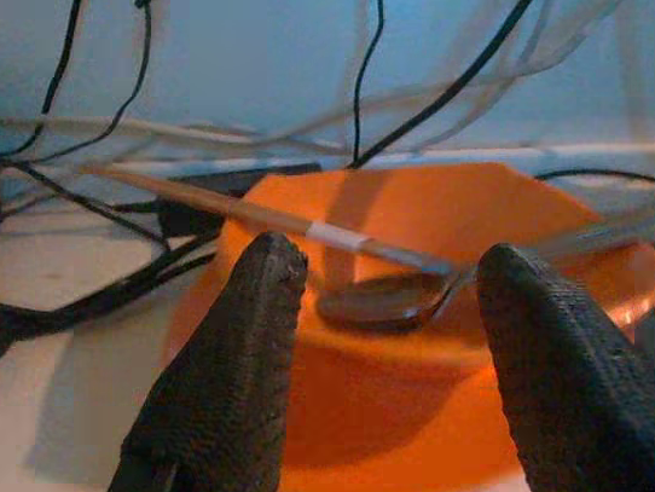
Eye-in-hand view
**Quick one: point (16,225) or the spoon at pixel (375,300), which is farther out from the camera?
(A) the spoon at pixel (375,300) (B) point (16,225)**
B

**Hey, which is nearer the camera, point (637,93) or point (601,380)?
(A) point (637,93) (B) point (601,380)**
B

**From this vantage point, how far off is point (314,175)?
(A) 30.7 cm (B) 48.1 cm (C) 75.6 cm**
A

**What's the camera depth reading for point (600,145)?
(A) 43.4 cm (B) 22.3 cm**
A

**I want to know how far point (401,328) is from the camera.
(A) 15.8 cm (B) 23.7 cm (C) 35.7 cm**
B

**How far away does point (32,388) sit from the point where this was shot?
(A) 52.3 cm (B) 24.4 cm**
B

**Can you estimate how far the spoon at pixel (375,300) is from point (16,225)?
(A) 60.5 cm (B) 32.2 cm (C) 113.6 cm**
B

